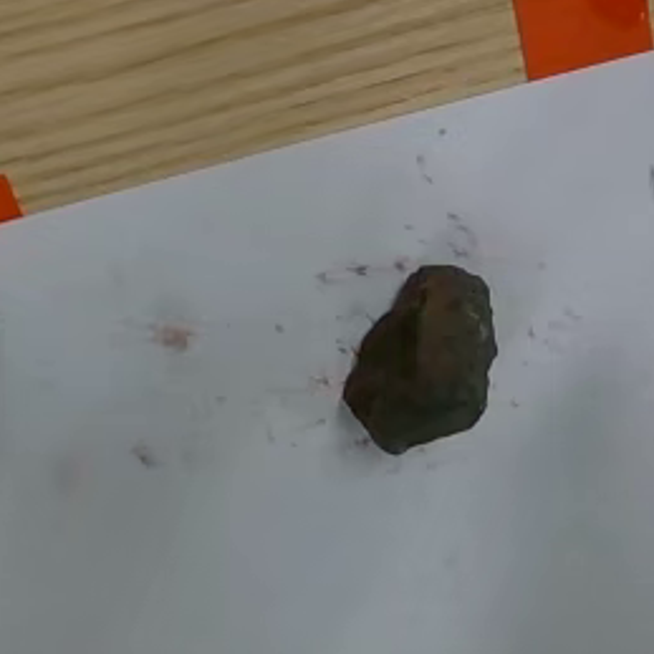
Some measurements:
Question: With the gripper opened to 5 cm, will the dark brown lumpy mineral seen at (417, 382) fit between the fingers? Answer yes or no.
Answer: yes

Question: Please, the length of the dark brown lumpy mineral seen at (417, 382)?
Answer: 3.0 cm

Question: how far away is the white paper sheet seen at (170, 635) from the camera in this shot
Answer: 17.4 cm

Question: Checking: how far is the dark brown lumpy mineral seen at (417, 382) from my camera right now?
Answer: 14.5 cm

